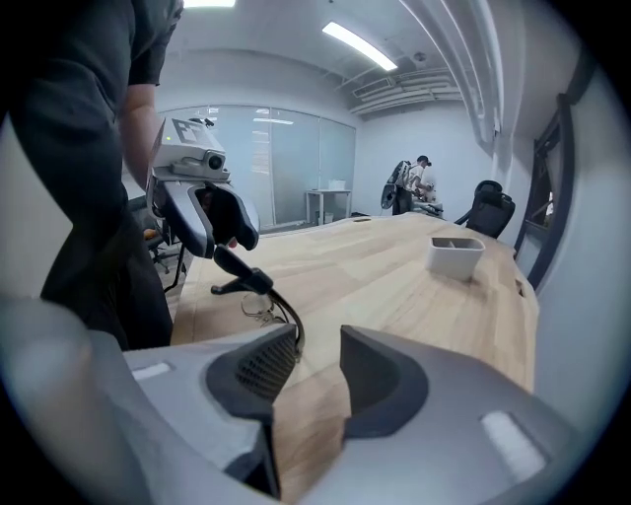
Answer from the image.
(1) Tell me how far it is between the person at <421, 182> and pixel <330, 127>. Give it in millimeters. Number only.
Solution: 2560
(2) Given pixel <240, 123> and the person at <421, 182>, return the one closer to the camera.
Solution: pixel <240, 123>
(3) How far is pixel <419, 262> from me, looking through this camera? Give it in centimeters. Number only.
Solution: 35
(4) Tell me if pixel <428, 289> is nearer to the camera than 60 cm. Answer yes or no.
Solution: yes
